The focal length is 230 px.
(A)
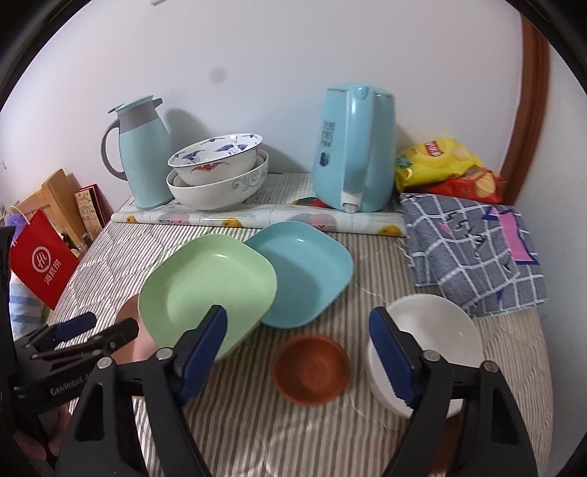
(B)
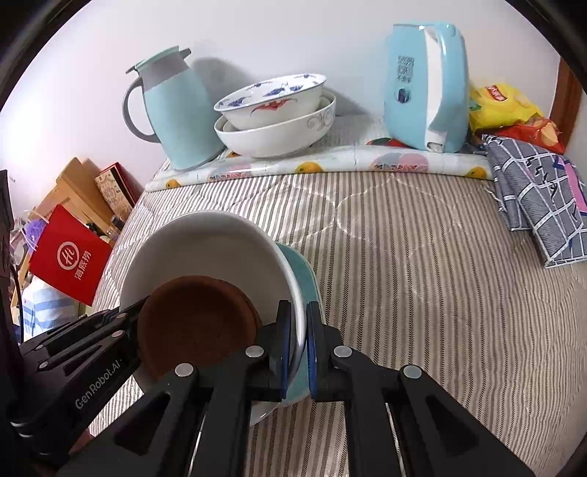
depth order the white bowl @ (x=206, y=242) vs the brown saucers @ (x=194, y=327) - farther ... the white bowl
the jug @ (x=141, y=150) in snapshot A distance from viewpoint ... 33.4cm
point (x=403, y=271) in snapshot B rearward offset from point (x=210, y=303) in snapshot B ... 9.0cm
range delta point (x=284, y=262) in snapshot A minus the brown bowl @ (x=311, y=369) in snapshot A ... 9.8cm
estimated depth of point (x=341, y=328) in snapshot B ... 19.2cm
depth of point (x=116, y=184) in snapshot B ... 53.7cm
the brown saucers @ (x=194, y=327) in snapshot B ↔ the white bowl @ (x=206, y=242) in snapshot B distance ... 5.3cm
